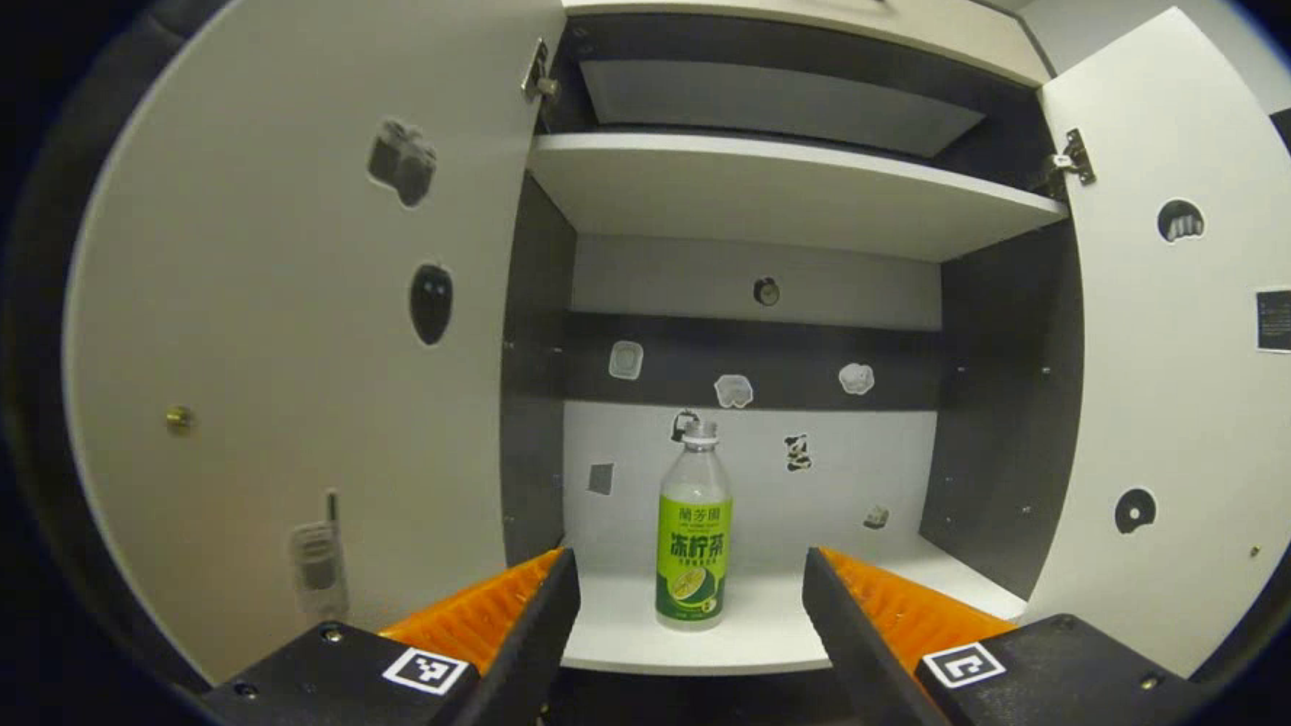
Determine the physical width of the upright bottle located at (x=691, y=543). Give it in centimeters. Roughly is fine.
The width of the upright bottle located at (x=691, y=543) is 6 cm.

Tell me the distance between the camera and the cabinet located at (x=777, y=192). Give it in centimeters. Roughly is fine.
Seen from the camera, the cabinet located at (x=777, y=192) lies at a depth of 38 cm.

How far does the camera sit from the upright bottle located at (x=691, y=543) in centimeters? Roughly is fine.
The upright bottle located at (x=691, y=543) sits 34 cm from the camera.

